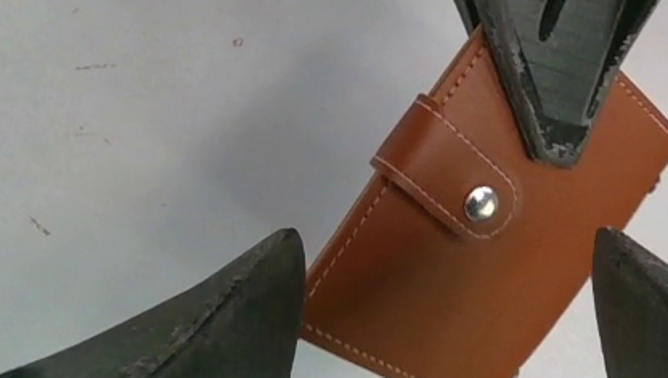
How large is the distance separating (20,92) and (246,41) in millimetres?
91

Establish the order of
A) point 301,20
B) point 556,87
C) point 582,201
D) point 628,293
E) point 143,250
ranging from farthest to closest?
1. point 301,20
2. point 143,250
3. point 582,201
4. point 556,87
5. point 628,293

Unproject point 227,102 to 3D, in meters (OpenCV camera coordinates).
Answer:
(-0.043, -0.036, 0.296)

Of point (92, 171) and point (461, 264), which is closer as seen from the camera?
point (461, 264)

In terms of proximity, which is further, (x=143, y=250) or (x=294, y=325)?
(x=143, y=250)

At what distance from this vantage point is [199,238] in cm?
28.3

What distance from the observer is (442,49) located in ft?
0.980

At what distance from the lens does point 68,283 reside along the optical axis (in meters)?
0.280

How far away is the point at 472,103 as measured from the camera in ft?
0.544

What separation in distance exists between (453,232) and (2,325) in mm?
186

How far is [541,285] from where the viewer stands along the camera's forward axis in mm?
189

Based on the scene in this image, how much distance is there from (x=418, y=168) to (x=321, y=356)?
0.424ft

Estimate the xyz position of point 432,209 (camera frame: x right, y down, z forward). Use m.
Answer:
(0.025, 0.005, 0.168)

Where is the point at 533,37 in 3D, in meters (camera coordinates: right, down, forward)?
(0.048, -0.036, 0.159)

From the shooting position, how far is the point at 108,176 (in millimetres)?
290

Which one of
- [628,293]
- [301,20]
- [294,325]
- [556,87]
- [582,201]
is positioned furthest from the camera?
[301,20]

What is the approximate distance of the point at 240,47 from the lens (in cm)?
30.2

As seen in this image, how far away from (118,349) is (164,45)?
230 mm

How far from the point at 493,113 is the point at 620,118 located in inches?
1.58

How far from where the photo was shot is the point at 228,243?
28.2 centimetres

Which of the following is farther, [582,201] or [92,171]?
[92,171]

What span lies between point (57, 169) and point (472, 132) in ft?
0.614

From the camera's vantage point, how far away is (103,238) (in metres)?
0.284
